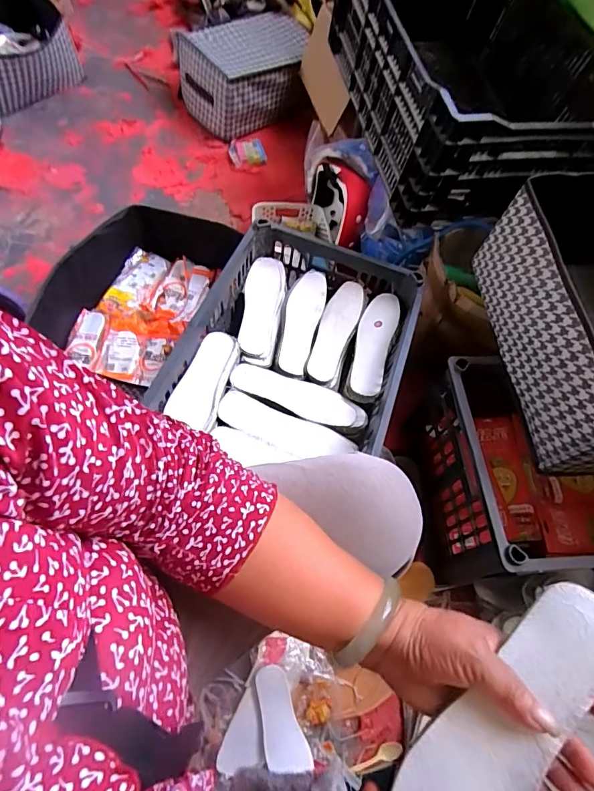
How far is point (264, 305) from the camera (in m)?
0.802
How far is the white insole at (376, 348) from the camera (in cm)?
79.1
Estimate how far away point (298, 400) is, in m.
0.735
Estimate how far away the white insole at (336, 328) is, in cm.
80.8
